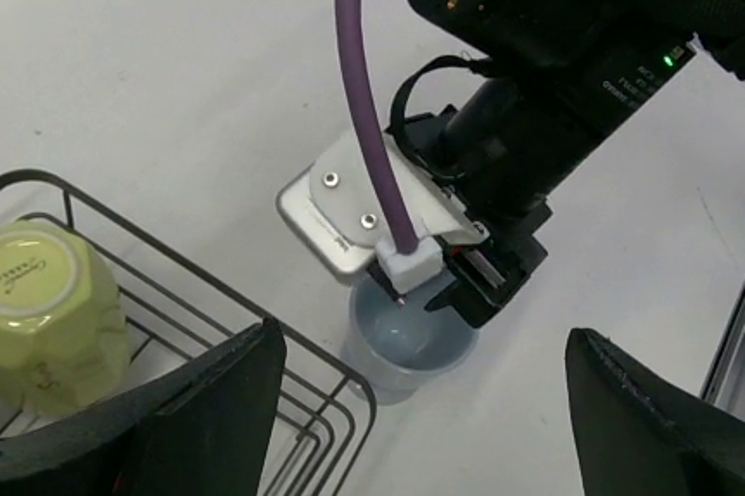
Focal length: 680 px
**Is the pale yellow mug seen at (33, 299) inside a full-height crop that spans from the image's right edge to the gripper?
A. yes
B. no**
B

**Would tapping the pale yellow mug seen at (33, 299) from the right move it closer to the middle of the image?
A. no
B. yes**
A

